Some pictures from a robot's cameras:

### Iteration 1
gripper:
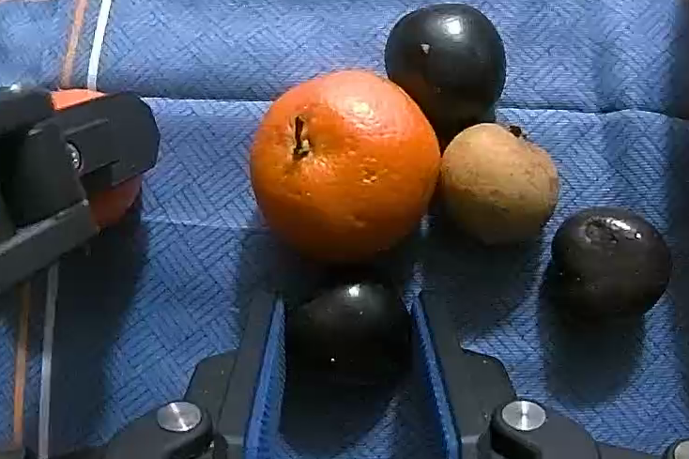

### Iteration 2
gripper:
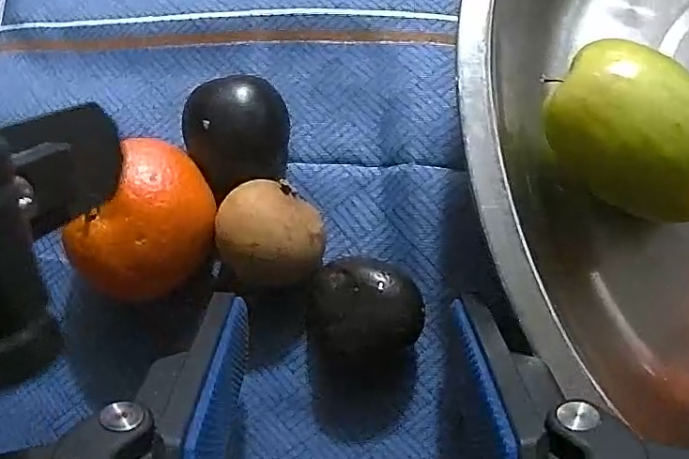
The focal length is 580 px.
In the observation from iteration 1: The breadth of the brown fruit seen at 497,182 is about 1.0 in.
